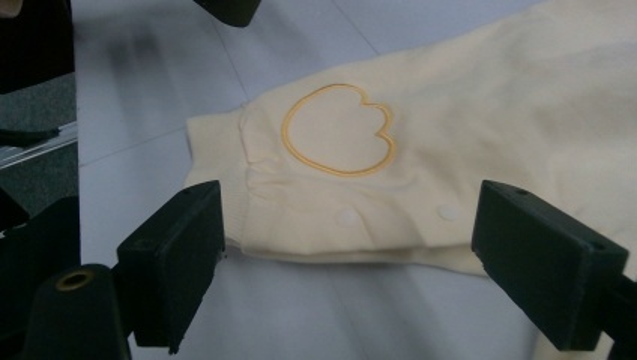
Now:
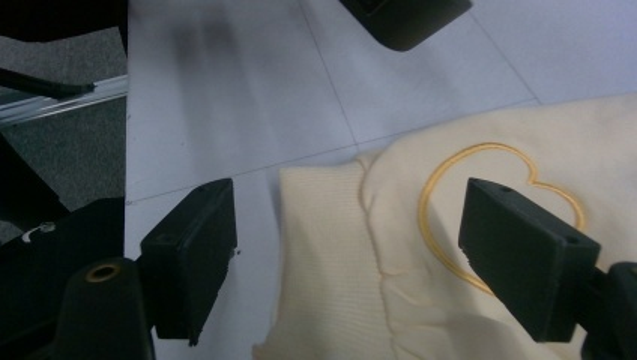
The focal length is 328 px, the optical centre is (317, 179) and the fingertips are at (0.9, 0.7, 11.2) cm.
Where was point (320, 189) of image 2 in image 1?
[214, 127]
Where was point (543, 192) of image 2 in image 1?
[368, 108]
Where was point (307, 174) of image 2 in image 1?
[204, 119]
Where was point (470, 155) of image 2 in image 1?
[321, 93]
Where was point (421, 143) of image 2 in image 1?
[285, 90]
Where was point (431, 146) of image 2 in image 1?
[293, 91]
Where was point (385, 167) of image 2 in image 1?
[256, 106]
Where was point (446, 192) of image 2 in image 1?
[302, 117]
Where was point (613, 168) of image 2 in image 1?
[413, 88]
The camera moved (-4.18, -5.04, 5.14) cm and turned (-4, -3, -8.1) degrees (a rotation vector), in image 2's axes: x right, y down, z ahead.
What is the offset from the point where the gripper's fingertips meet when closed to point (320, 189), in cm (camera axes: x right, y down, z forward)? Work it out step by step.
Same point in image 1: (214, 127)
Lens distortion: small
Corrected for the turn = (214, 127) rotated by (4, 3, 8.1) degrees = (241, 91)
Shift in y = 91 - 189 = -98 px
Pixels from centre = 91 - 179 = -88 px
Depth = (focal length * move down - pixels from centre * move ahead) / shift = (328 * (-5.04) - (-88) * 5.14) / (-98) = (-1653.12 - (-452.32)) / (-98) = -1200.8 / (-98) = 12.3 cm
Right of the camera = (x - centre x) * depth / focal length = (320 - 317) * 12.3 / 328 = 0.1 cm
Down from the camera = (y - centre y) * depth / focal length = (189 - 179) * 12.3 / 328 = 0.4 cm
From the fingertips = (right, down, depth) - fingertips = (0.1, 0.4, 12.3) - (0.9, 0.7, 11.2) = (-0.8, -0.3, 1.1) cm
Is that point where the fingertips would close? maybe
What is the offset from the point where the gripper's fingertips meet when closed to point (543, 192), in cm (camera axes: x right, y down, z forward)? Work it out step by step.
Same point in image 1: (368, 108)
Lens distortion: small
Corrected for the turn = (368, 108) rotated by (4, 3, 8.1) degrees = (398, 92)
Shift in x = 398 - 543 = -145 px
Pixels from centre = 398 - 317 = 81 px
Depth = (focal length * move right - pixels from centre * move ahead) / shift = (328 * (-4.18) - 81 * 5.14) / (-145) = (-1371.04 - 416.34) / (-145) = -1787.38 / (-145) = 12.3 cm
Right of the camera = (x - centre x) * depth / focal length = (543 - 317) * 12.3 / 328 = 8.5 cm
Down from the camera = (y - centre y) * depth / focal length = (192 - 179) * 12.3 / 328 = 0.5 cm
From the fingertips = (right, down, depth) - fingertips = (8.5, 0.5, 12.3) - (0.9, 0.7, 11.2) = (7.6, -0.2, 1.1) cm
Is that point where the fingertips would close? no
